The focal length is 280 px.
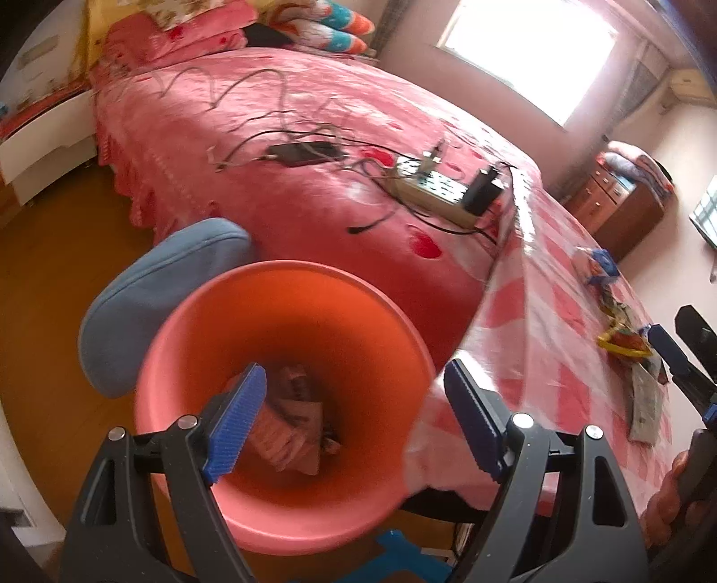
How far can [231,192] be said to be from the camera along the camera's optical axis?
34.1 cm

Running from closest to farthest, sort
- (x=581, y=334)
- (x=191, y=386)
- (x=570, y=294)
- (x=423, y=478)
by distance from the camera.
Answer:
(x=423, y=478) < (x=191, y=386) < (x=581, y=334) < (x=570, y=294)

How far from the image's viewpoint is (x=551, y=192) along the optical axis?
78.82 inches

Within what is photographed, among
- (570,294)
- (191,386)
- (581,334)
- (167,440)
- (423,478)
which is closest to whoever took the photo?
(167,440)

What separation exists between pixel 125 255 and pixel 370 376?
0.860 metres

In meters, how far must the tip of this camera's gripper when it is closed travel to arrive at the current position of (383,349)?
0.116

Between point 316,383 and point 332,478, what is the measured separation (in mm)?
122

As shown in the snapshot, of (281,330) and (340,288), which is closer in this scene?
(340,288)

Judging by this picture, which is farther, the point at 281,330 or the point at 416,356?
the point at 281,330

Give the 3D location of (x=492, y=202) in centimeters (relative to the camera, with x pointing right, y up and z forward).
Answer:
(21.4, 14.0, 37.2)

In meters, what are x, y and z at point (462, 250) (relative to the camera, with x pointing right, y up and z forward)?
(0.146, 0.058, 0.350)

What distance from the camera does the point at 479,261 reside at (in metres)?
0.349

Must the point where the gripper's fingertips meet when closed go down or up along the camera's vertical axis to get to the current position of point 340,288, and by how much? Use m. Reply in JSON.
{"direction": "up", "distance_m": 0.039}

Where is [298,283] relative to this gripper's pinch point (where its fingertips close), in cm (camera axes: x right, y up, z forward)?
(-4.7, 4.3, 10.1)

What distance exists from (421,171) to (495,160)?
53.4 cm

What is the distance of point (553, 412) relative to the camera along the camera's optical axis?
0.135 meters

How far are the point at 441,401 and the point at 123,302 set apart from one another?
0.265 meters

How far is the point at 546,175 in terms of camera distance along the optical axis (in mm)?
1968

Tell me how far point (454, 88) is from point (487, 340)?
2798mm

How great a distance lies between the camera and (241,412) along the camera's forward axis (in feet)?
0.282

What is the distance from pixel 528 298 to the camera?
0.622 feet

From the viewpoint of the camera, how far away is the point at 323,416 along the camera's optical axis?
1.015ft

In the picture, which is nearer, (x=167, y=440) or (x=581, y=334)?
(x=167, y=440)

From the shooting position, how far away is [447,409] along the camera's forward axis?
0.457ft

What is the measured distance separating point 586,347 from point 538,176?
122.7cm

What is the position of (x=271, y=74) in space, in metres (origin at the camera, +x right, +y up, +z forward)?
(-0.292, 0.771, 0.709)

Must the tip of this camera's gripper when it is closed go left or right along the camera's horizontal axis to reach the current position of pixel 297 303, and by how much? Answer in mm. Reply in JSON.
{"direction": "left", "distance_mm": 51}
